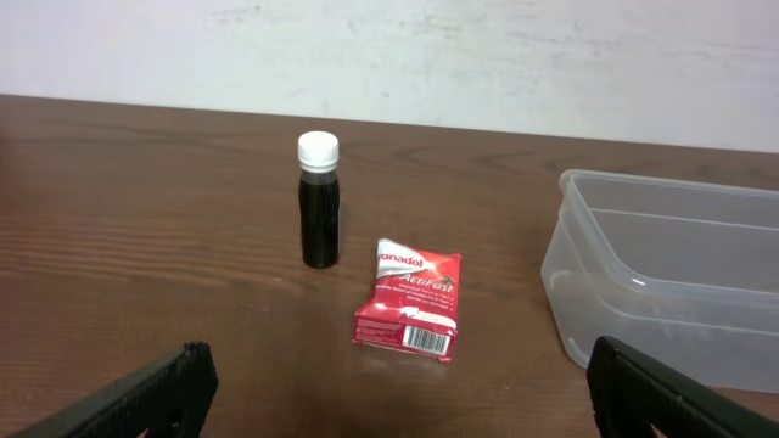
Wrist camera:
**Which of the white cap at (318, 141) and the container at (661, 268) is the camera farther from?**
The container

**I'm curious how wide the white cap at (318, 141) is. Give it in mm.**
28 millimetres

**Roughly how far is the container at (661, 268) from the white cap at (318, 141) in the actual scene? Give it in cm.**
34 centimetres

